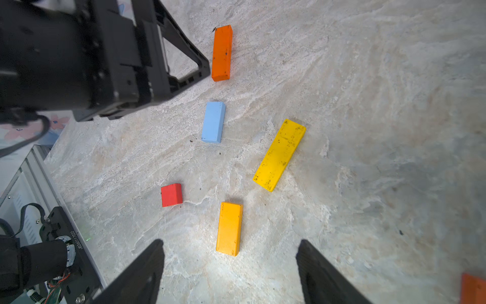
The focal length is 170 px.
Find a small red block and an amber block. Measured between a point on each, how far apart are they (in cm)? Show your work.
Small red block: at (171, 194), depth ≈ 26.8 cm
Amber block: at (229, 228), depth ≈ 22.7 cm
Gap in the image plane ≈ 9.7 cm
Depth gap = 26.8 - 22.7 = 4.1 cm
Straight-line distance = √(gap in the image plane² + depth gap²) = √(9.7² + 4.1²) = 10.5 cm
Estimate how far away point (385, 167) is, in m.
0.196
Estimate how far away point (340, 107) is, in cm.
22.4
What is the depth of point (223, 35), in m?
0.291
